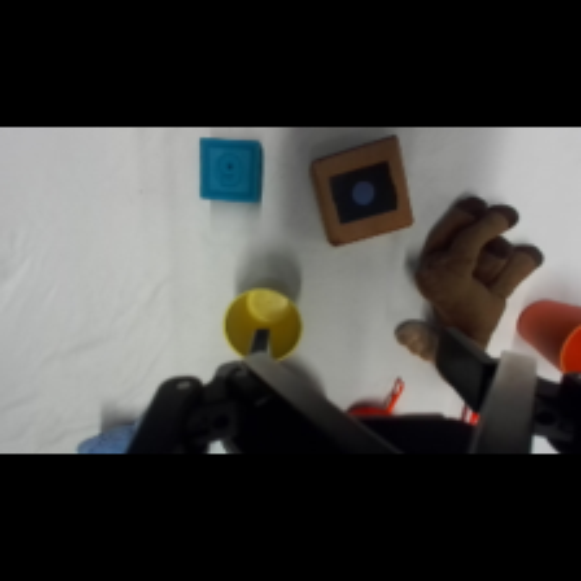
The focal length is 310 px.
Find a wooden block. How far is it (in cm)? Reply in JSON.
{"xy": [361, 193], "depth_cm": 31.6}
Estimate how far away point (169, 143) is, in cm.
33.8
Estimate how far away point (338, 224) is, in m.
0.323
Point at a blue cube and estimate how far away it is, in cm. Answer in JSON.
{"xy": [232, 169], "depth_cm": 30.0}
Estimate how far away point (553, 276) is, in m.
0.372
